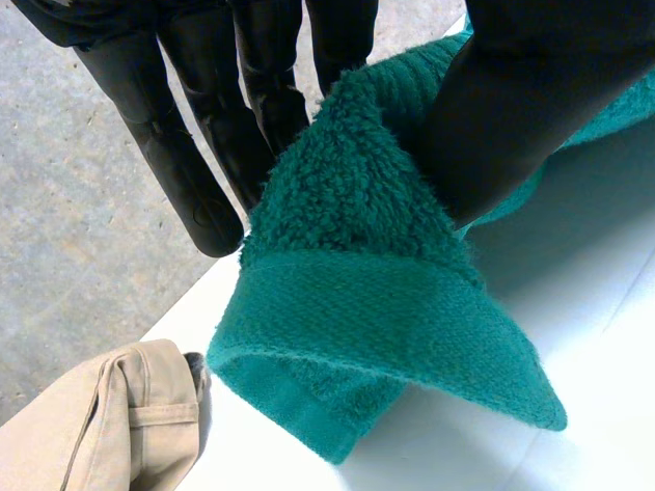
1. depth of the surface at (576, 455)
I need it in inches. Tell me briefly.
Seen from the camera, the surface at (576, 455) lies at a depth of 6.1 inches.
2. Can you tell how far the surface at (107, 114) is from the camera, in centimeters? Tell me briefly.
Along the camera's viewing axis, the surface at (107, 114) is 55.1 centimeters out.
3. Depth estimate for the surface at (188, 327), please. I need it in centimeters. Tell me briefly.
From where the picture was taken, the surface at (188, 327) is about 52.2 centimeters away.
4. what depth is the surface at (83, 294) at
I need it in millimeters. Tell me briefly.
In camera coordinates, the surface at (83, 294) has a depth of 565 millimeters.
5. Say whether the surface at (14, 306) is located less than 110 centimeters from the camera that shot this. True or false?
true
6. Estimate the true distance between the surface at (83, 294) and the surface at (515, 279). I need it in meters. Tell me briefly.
The distance separating the surface at (83, 294) and the surface at (515, 279) is roughly 0.562 meters.
